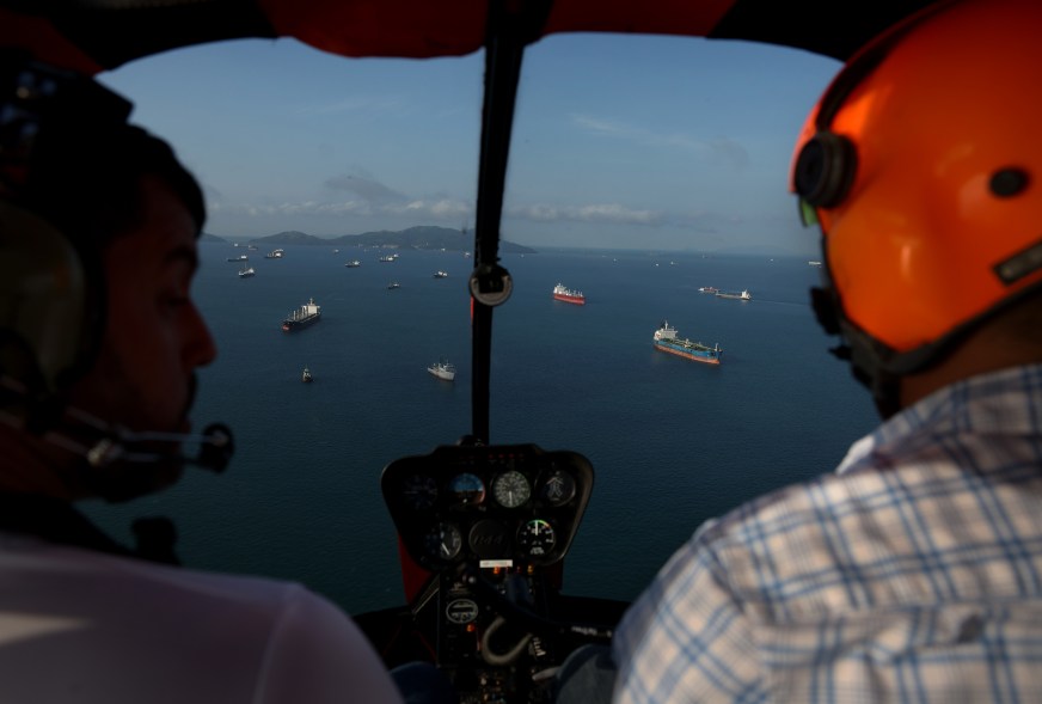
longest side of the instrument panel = 13.9 inches
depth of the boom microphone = 19.7 inches
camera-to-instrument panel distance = 49.7 inches
